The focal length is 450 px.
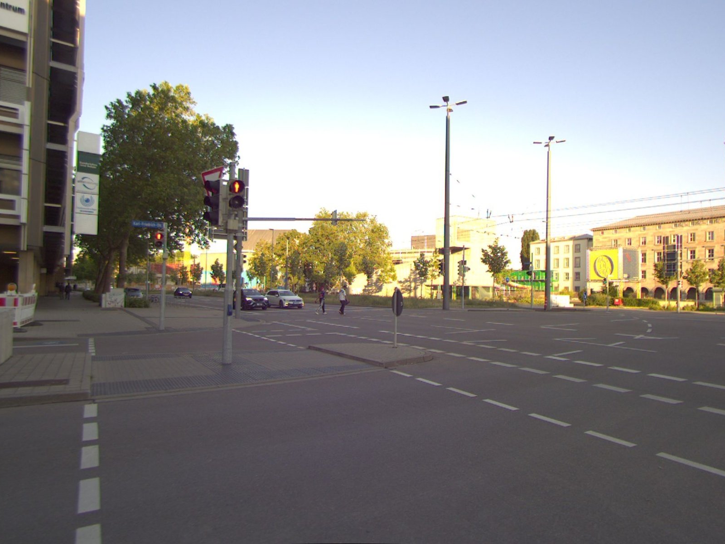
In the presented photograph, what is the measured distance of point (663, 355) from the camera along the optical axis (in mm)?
9732

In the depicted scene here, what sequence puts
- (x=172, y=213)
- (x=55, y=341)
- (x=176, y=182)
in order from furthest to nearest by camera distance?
(x=172, y=213), (x=176, y=182), (x=55, y=341)

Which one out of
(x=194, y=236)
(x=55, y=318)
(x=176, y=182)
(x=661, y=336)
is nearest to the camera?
(x=661, y=336)

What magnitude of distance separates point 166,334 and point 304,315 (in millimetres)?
10501

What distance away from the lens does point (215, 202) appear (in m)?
7.95

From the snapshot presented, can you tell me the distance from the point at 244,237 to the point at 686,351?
1960 centimetres

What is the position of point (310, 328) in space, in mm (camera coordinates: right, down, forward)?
(-1804, 1877, 15209)

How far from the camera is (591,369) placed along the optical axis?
800 centimetres

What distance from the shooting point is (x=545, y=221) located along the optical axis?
131 feet

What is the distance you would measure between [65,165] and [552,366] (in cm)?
2428

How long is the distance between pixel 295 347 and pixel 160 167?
27.2 m

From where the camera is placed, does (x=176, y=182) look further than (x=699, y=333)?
Yes

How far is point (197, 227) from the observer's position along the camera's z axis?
146 feet

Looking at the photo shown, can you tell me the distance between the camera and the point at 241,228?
77.6 ft

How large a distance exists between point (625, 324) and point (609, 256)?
56862 millimetres

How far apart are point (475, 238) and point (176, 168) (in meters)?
55.4

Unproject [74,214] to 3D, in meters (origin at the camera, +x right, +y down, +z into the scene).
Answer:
(-14.83, -2.82, 22.47)

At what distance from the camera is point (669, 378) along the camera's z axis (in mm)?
7321

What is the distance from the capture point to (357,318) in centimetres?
2060

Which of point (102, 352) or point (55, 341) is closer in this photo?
point (102, 352)

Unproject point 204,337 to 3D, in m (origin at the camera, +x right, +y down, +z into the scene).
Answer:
(-4.25, 1.71, 11.85)

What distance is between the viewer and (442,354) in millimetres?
9221

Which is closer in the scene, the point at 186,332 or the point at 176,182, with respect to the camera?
the point at 186,332
